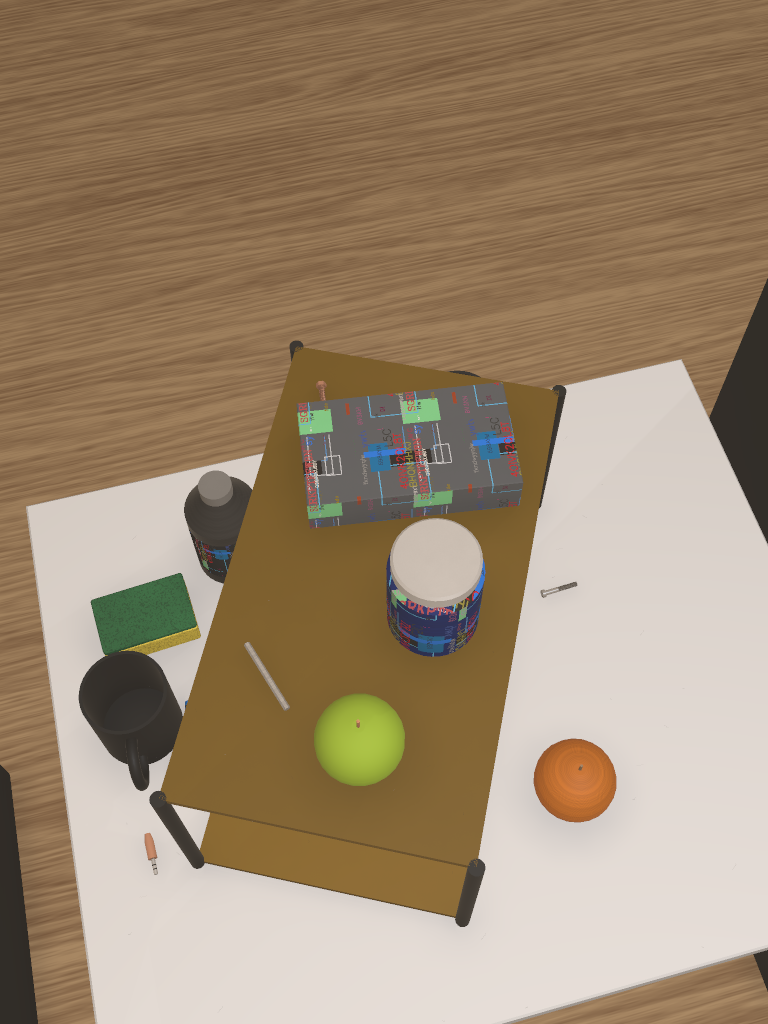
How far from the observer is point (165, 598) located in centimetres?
113.3

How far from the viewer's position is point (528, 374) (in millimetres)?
2242

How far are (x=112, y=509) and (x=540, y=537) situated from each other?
17.04 inches

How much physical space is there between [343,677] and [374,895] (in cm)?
23.2

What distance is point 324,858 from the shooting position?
104.2 cm

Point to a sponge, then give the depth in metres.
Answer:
(146, 617), 1.123 metres

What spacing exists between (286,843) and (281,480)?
1.049 ft

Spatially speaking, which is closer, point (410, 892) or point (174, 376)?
point (410, 892)

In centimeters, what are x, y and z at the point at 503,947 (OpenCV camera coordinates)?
(10.1, 36.7, 101.2)

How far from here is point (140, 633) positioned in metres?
1.116

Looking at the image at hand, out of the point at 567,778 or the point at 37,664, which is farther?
the point at 37,664

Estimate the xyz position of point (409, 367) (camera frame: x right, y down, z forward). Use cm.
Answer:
(2.2, -12.7, 105.2)

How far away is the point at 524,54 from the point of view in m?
2.653

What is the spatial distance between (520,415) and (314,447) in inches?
7.30

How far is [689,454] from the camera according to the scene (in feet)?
4.078

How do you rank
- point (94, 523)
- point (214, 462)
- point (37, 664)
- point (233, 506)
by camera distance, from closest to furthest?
1. point (233, 506)
2. point (94, 523)
3. point (37, 664)
4. point (214, 462)

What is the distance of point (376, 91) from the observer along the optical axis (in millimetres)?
2601

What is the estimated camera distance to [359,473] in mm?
955

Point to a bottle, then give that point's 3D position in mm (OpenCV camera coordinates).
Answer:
[216,520], at (-151, 8, 1085)
